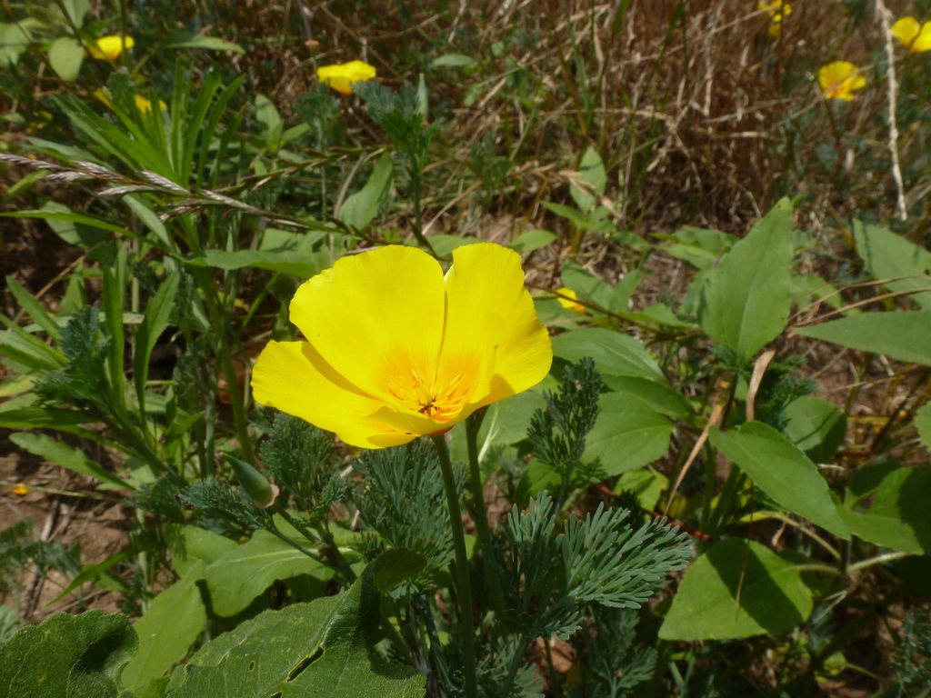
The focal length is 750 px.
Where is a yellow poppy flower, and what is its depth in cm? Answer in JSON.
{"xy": [405, 344], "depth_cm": 16.9}
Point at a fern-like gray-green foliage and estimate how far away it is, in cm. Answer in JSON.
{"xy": [581, 565], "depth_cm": 15.7}
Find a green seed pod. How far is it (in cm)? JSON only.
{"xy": [253, 482], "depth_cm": 15.6}
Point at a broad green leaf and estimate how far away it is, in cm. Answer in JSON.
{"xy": [752, 286], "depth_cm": 21.7}
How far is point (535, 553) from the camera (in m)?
0.16
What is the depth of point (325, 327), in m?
0.16
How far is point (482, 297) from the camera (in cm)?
15.3
